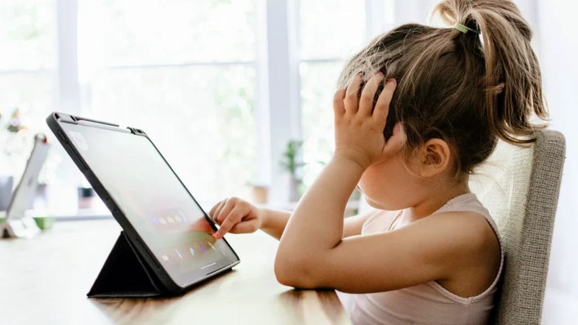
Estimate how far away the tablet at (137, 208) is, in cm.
68.8
